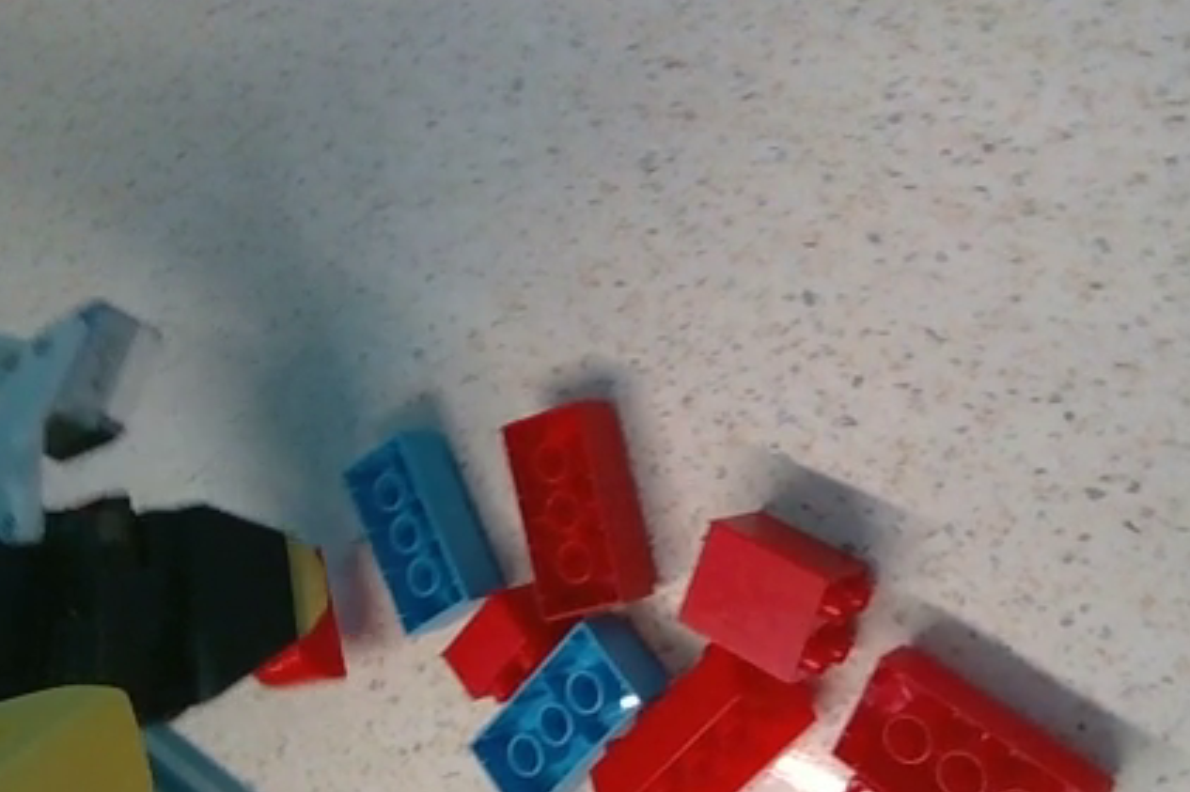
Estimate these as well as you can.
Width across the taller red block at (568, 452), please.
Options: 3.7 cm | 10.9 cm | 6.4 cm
3.7 cm
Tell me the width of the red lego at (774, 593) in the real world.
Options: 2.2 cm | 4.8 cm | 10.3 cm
4.8 cm
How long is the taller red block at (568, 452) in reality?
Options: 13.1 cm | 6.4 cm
6.4 cm
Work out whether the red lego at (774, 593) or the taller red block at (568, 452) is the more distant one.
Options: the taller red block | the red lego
the taller red block
